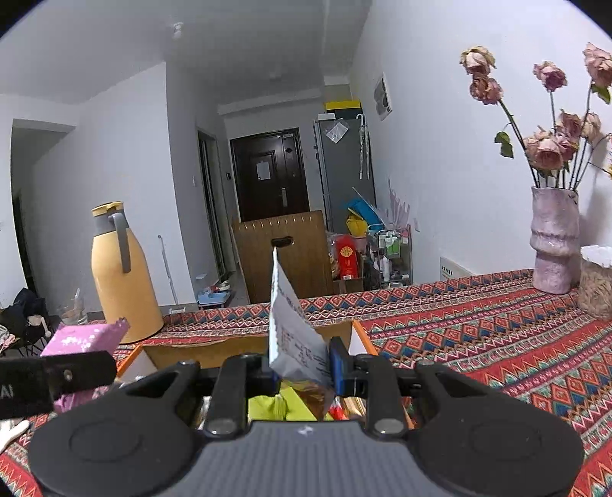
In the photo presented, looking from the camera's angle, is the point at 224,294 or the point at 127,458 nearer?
the point at 127,458

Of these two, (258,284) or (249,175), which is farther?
(249,175)

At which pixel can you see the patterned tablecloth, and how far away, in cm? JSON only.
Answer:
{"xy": [497, 337], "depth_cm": 38.1}

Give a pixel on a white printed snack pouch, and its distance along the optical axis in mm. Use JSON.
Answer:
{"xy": [287, 325], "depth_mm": 105}

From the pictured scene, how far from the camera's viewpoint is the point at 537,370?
279 mm

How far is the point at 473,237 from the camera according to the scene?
1090 millimetres

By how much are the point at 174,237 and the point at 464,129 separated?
2598 millimetres

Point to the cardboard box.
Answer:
(244, 346)

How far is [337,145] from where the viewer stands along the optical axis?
2795 millimetres

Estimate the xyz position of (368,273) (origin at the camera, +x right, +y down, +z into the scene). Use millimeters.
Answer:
(468, -17, 2143)

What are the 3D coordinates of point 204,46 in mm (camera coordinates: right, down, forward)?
(-1044, -2330, 2038)

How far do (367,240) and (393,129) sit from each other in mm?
918

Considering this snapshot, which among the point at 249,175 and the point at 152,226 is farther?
the point at 249,175

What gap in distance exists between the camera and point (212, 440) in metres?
0.052

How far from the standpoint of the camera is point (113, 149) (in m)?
2.309

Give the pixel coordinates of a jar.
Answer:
(596, 283)

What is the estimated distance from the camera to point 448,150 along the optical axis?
1158 millimetres

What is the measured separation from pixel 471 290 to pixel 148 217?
2877 mm

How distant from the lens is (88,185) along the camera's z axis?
2.405 m

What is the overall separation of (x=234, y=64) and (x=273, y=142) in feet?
6.052

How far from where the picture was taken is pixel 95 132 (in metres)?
2.232
